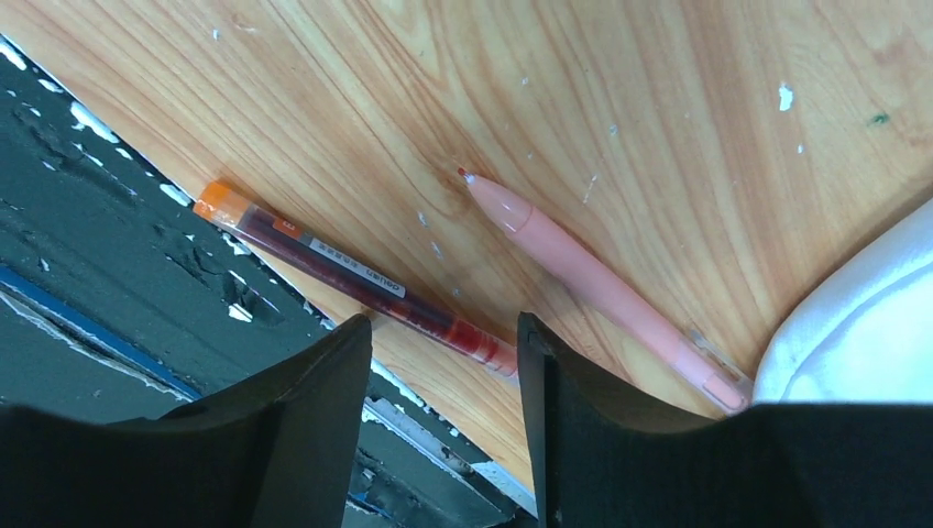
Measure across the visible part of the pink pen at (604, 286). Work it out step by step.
True span ≈ 1.1 cm
Opposite edges: (590, 304), (614, 274)
Apparent span = √((614 - 590)² + (304 - 274)²) = 38 px
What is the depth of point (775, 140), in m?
0.117
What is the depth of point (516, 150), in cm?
11.8
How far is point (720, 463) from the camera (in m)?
0.037
